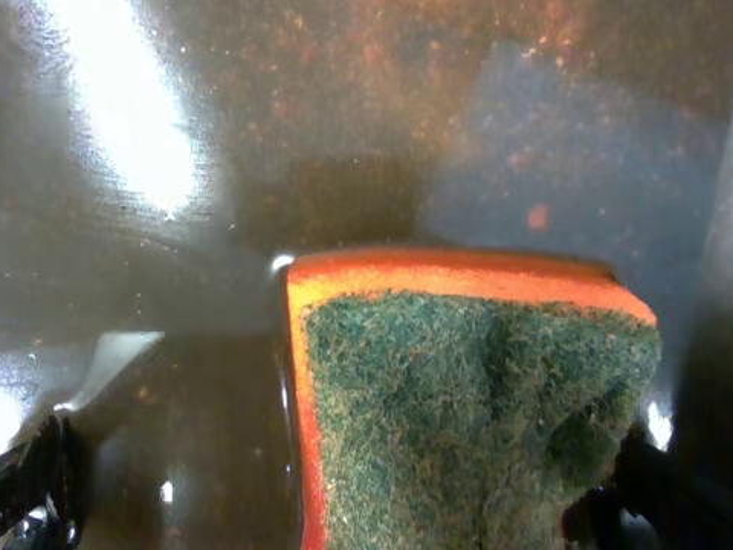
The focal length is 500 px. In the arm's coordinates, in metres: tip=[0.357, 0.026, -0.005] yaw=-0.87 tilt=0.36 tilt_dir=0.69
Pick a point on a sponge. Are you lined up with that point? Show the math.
Sponge: pixel (477, 353)
Spot straight below the gripper: (333, 451)
Error right in the picture ≈ 0.021 m
Error up in the picture ≈ 0.024 m
Picture right, in the arm's axes = (cos(yaw), sin(yaw)) = (cos(-0.87), sin(-0.87)) = (0.645, -0.764)
Picture up, in the arm's axes = (-sin(yaw), cos(yaw)) = (0.764, 0.645)
Move = error right × picture right + error up × picture up = 0.021 × (0.645, -0.764) + 0.024 × (0.764, 0.645) = (0.032, -0.001) m
Target = tip + move = (0.357, 0.026) + (0.032, -0.001) = (0.389, 0.025) m
Length of the move = √(0.032² + (-0.001)²) = 0.032 m
Lined up (within 0.02 m)? 0.032 ≥ 0.02, so no
